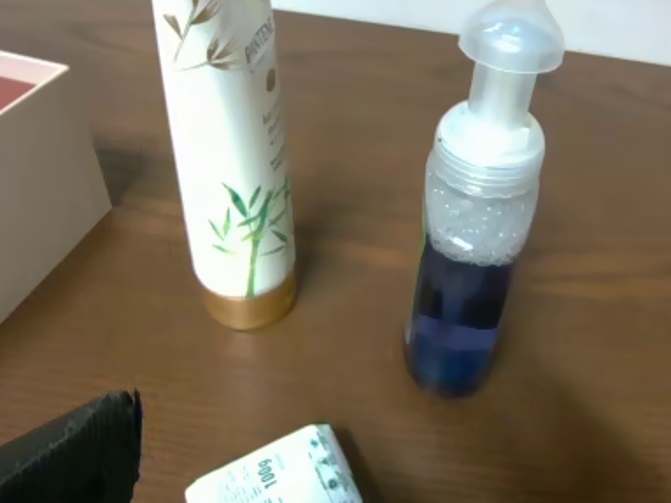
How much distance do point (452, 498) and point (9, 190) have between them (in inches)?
9.52

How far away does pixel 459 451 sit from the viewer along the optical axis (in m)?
0.248

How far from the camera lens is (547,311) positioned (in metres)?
0.306

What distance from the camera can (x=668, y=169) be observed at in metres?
0.406

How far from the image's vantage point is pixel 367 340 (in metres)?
0.292

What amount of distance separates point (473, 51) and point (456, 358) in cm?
13.2

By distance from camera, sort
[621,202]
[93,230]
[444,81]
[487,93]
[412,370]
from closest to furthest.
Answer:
[487,93] < [412,370] < [93,230] < [621,202] < [444,81]

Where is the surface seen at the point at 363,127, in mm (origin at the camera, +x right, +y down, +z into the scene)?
(23, -96, 437)

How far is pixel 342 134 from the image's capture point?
0.430m

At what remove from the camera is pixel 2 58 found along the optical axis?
299mm

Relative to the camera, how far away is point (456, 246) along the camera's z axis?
206 mm

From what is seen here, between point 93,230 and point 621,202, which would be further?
point 621,202

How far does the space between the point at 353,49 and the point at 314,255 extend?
277 millimetres

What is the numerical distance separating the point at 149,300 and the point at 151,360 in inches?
1.52

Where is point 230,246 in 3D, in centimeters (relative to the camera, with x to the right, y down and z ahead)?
(-4.4, -0.2, 25.6)

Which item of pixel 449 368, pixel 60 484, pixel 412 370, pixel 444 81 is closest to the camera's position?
pixel 60 484

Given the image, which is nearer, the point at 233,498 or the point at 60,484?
the point at 60,484

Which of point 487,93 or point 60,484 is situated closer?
point 60,484

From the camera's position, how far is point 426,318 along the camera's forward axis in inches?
9.58

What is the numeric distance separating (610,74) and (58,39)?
0.507 metres

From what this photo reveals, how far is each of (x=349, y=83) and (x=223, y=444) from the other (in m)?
0.331

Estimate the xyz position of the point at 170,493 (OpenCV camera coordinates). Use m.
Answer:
(-0.064, 0.096, 0.239)

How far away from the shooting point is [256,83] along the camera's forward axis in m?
0.213
